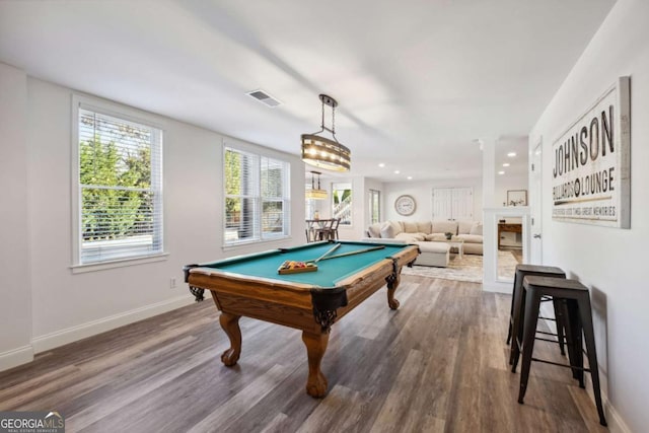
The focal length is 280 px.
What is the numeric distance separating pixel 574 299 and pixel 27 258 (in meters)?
4.17

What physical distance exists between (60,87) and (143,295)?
7.48ft

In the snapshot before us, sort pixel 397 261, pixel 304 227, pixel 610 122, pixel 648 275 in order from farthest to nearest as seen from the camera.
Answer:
pixel 304 227
pixel 397 261
pixel 610 122
pixel 648 275

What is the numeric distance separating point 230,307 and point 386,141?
3724 mm

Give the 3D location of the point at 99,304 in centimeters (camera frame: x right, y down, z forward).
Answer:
(-235, 92, 293)

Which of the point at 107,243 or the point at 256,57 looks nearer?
the point at 256,57

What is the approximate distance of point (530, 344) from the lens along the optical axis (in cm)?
183

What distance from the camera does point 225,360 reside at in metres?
2.29

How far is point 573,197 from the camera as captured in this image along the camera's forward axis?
2.19 meters

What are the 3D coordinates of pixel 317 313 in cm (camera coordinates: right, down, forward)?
(-4, 56, 163)

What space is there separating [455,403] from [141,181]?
3736mm

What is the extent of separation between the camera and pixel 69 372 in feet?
7.19

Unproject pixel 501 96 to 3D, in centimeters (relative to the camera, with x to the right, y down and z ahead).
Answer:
(182, -123, 289)

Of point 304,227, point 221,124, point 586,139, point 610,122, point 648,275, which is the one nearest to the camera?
point 648,275

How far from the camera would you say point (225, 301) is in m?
2.20

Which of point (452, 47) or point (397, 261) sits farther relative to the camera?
point (397, 261)

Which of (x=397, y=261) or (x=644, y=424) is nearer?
(x=644, y=424)

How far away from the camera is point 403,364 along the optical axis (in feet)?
7.57

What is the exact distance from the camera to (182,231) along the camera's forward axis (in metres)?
3.76

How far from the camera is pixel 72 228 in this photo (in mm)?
2738

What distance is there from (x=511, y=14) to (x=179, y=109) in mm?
3188

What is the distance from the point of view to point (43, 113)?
101 inches

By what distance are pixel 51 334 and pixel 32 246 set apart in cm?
83
